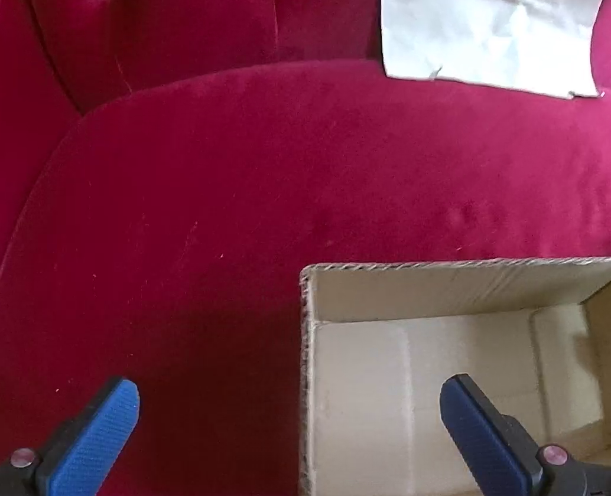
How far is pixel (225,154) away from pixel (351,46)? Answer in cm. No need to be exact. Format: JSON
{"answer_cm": 20}
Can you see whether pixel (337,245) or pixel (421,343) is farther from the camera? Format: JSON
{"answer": "pixel (337,245)"}
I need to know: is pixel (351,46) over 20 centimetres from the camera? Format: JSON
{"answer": true}
